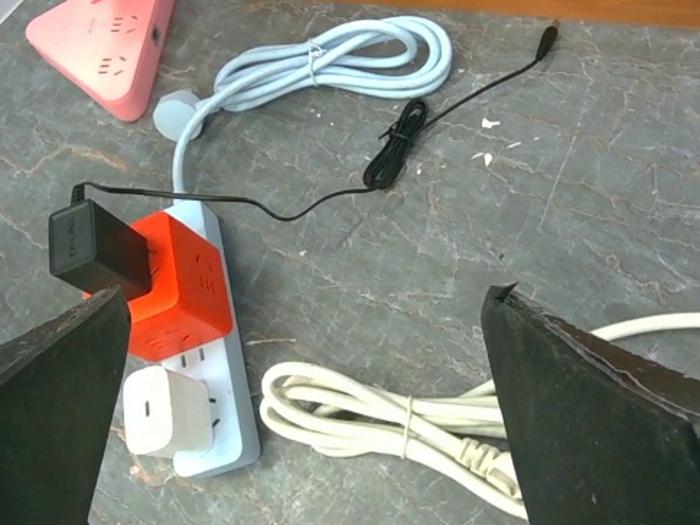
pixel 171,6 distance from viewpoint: 52 centimeters.
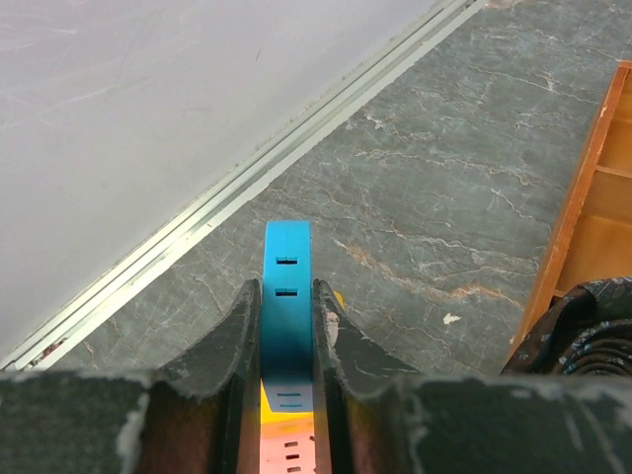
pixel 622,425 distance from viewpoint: 3 centimeters.
